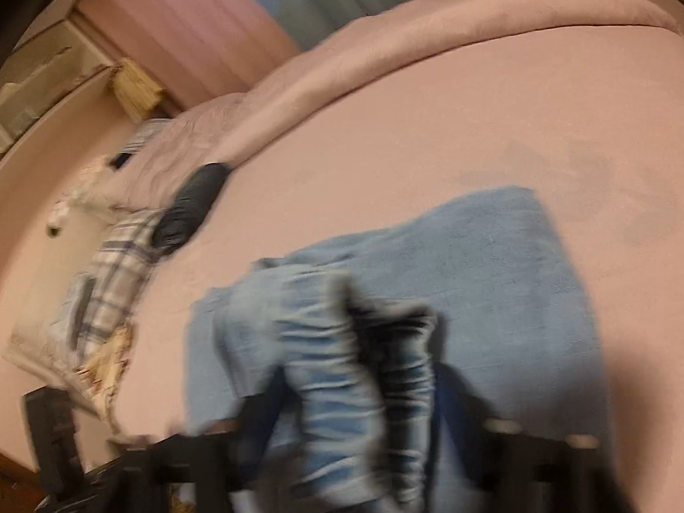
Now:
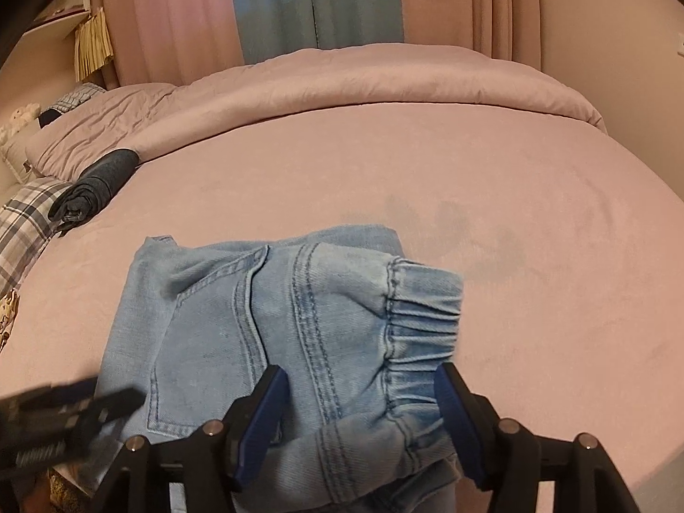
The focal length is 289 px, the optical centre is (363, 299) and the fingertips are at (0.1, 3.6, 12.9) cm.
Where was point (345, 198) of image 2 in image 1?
[455, 154]
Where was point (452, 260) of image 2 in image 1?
[609, 217]
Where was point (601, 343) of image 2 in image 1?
out of view
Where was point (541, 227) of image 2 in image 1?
[682, 156]
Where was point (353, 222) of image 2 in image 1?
[475, 187]
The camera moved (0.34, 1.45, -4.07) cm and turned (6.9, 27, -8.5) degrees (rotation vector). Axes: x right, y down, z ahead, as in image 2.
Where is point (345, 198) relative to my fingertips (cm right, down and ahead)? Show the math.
Same point in image 1: (455, 154)
Lens distortion: too large to triangulate
Depth ≈ 26.8 cm
Right of the camera ≈ -1.7 cm
Down from the camera ≈ -9.8 cm
From the fingertips = (right, down, depth) - fingertips = (-1.7, -9.8, 26.8) - (0.1, 3.6, 12.9) = (-1.8, -13.4, 13.9) cm
Between the fingers? no
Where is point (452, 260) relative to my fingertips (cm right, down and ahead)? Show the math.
Same point in image 1: (609, 217)
Lens distortion: too large to triangulate
Depth ≈ 20.1 cm
Right of the camera ≈ 6.5 cm
Down from the camera ≈ -2.8 cm
From the fingertips = (right, down, depth) - fingertips = (6.5, -2.8, 20.1) - (0.1, 3.6, 12.9) = (6.4, -6.4, 7.2) cm
Between the fingers? no
